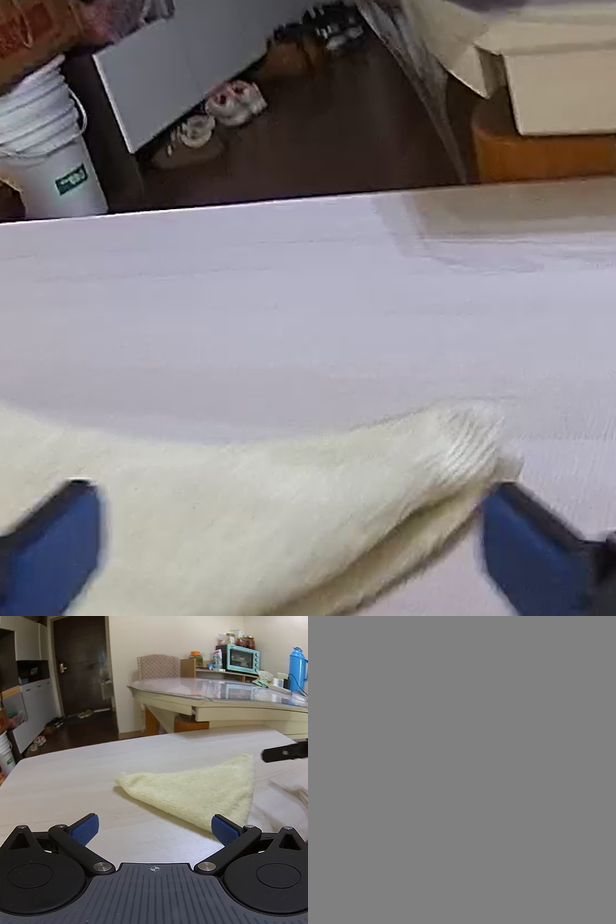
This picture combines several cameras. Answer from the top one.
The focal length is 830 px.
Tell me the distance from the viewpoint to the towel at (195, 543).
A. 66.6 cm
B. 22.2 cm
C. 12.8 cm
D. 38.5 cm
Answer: B
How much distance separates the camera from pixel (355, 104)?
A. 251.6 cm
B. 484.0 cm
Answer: A
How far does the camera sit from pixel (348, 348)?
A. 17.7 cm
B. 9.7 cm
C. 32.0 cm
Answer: C
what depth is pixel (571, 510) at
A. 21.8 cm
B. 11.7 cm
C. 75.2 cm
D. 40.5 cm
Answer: A
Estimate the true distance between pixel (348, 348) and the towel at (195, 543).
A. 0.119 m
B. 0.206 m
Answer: A
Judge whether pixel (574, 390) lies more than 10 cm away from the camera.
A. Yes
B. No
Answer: A
